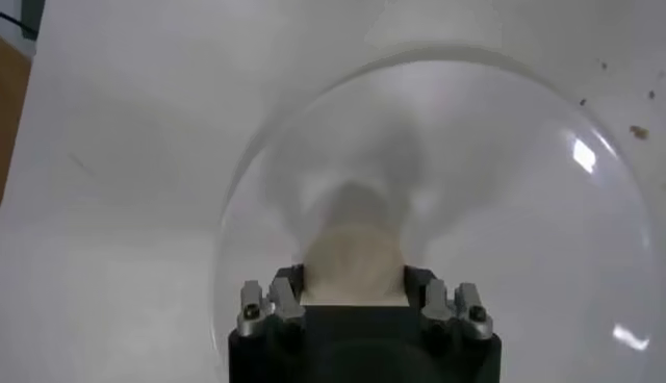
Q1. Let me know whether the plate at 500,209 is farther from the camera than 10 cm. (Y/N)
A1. Y

